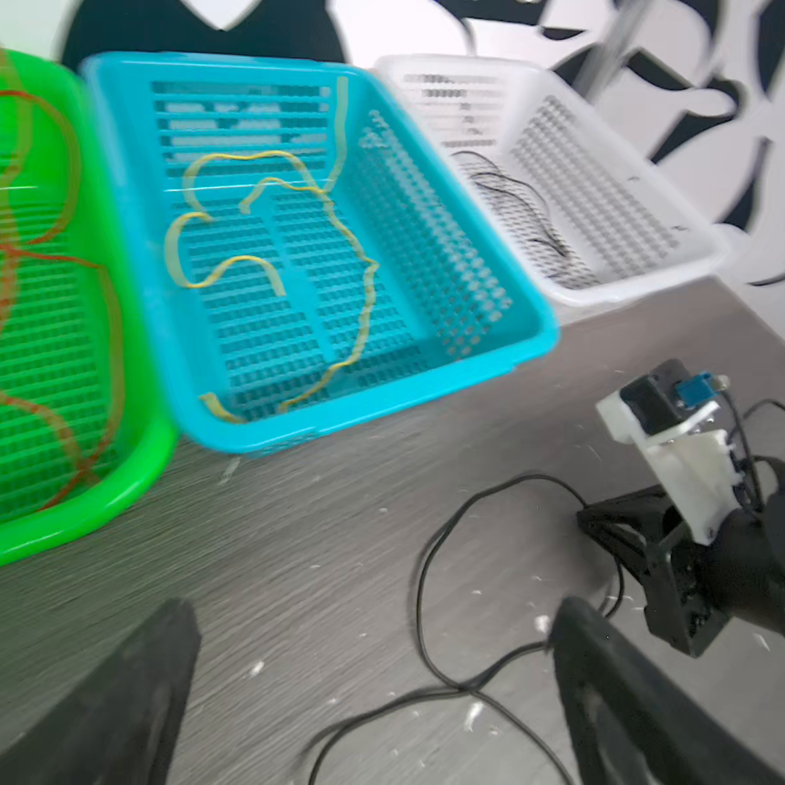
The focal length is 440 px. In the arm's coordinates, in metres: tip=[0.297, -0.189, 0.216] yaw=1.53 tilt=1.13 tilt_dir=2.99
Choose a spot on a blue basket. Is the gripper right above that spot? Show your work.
Blue basket: pixel (246, 345)
Spot straight below the gripper: (290, 690)
Error right in the image ~ -0.059 m
Error up in the image ~ 0.218 m
Image right, in the arm's axes = (cos(yaw), sin(yaw)) = (cos(1.53), sin(1.53)) = (0.041, 0.999)
Image up, in the arm's axes = (-sin(yaw), cos(yaw)) = (-0.999, 0.041)
Move = error right * image right + error up * image up = -0.059 * (0.041, 0.999) + 0.218 * (-0.999, 0.041) = (-0.220, -0.050) m
Target = tip + move = (0.297, -0.189) + (-0.220, -0.050) = (0.077, -0.239) m
Length of the move = sqrt((-0.220)**2 + (-0.050)**2) = 0.226 m
Lined up (within 0.02 m)? 0.226 >= 0.02, so no
